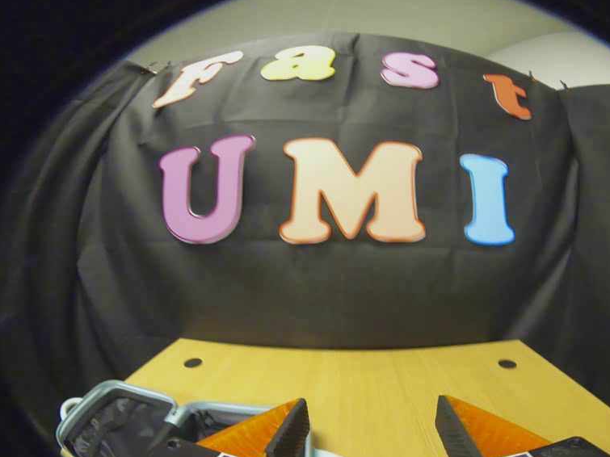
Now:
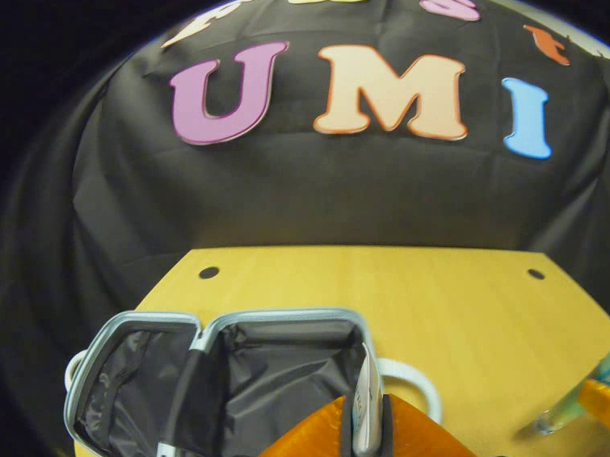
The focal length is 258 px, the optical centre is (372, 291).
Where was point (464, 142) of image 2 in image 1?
[423, 242]
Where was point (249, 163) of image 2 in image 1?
[228, 267]
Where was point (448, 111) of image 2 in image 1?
[406, 209]
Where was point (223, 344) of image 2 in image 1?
[194, 423]
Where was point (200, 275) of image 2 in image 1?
[185, 364]
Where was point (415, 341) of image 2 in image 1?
[365, 441]
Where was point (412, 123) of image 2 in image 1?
[371, 227]
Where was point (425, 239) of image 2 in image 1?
[394, 339]
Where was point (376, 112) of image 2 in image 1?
[336, 218]
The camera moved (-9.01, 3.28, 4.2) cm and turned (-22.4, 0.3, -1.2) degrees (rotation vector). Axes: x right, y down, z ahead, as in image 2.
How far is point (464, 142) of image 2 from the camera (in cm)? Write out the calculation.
Same point in image 1: (423, 242)
Lens distortion: too large to triangulate
Depth ~ 50.2 cm
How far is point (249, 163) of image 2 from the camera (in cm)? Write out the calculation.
Same point in image 1: (228, 267)
Lens distortion: too large to triangulate
Depth ~ 47.2 cm
